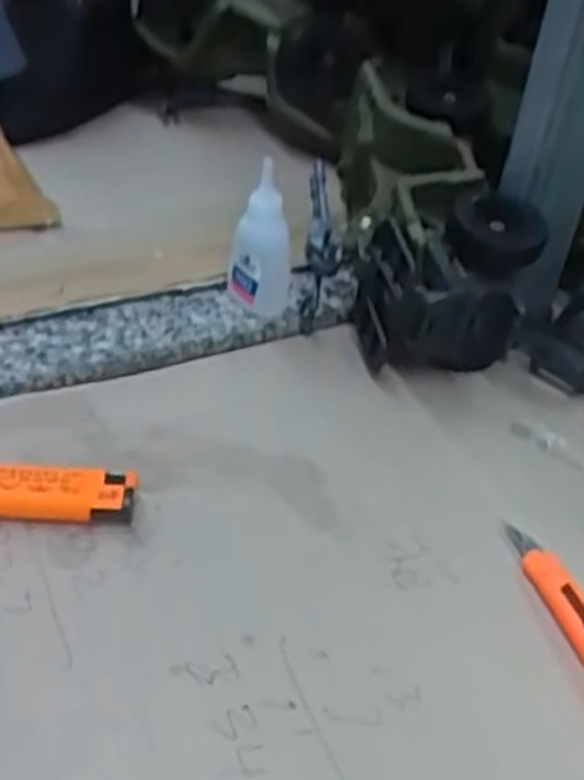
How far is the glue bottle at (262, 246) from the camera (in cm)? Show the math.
Edge pixels: (265, 156), (264, 317)
Real size ≈ 8.1 cm
Size in the image = √((265 − 264)² + (317 − 156)²) = 161 px
Focal length ≈ 990 px
Depth = focal length × real size ÷ size in the image = 990 × 8.1 ÷ 161 = 49.8 cm
